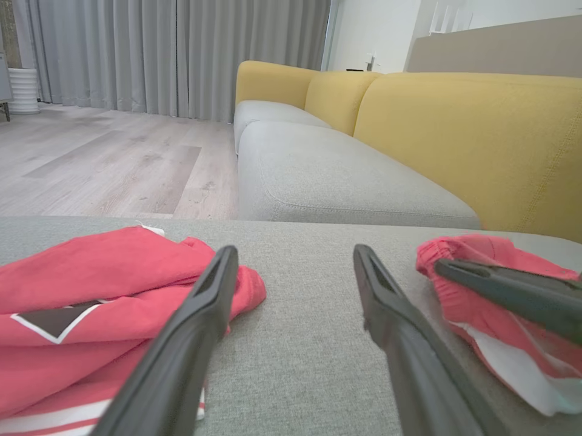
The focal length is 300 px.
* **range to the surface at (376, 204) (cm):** 64.9
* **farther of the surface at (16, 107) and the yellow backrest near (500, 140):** surface at (16, 107)
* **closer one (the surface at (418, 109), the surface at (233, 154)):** surface at (418, 109)
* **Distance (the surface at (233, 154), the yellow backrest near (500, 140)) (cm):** 174.6
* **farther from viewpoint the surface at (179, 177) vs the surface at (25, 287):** surface at (179, 177)
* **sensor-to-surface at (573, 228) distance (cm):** 69.2
